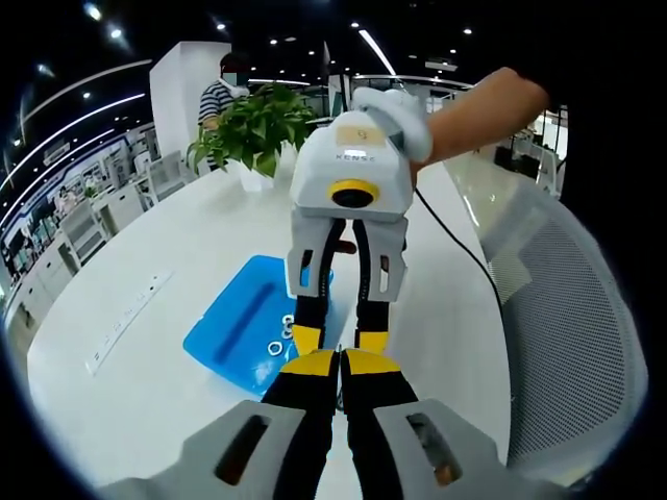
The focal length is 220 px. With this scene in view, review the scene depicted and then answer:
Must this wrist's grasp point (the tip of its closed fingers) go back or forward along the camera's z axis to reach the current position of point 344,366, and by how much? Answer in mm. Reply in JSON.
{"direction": "back", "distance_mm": 18}

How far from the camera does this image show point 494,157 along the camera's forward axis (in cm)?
391.2

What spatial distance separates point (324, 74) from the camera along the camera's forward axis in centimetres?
144.2

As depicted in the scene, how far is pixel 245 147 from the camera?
0.501 m

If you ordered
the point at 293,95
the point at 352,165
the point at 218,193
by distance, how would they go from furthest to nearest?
the point at 218,193 → the point at 293,95 → the point at 352,165

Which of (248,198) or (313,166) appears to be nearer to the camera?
(313,166)

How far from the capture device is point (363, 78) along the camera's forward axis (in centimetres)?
470.8

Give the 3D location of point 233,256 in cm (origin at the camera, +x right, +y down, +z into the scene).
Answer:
(-20.0, 1.0, 38.8)

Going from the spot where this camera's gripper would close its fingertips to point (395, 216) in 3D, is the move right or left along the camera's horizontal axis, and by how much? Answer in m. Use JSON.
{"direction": "right", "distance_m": 0.036}

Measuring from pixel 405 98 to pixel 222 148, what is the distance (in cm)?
56.8

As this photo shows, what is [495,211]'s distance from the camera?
228.1 cm

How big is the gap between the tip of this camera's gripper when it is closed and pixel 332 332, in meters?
0.145

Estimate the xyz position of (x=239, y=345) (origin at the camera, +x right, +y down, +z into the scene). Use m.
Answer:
(-0.123, 0.117, 0.236)

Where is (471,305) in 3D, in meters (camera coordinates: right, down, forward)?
(0.189, 0.077, 0.265)

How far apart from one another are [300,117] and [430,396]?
0.661 metres

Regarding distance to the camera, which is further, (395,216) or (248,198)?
(248,198)

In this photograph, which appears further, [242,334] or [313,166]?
[242,334]

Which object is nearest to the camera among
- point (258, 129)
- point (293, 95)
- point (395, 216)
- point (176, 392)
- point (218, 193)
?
point (395, 216)

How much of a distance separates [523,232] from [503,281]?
0.316ft

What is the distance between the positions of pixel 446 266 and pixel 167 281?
1.694 ft

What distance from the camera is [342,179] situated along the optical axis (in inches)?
4.13

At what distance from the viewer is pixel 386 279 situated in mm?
156

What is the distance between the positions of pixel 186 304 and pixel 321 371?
0.319 meters

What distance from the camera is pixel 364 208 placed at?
0.133 metres

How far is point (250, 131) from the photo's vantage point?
1.581 feet

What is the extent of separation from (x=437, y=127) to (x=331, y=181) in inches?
6.37

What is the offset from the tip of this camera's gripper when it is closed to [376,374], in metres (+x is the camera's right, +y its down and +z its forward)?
(0.012, -0.008, -0.037)
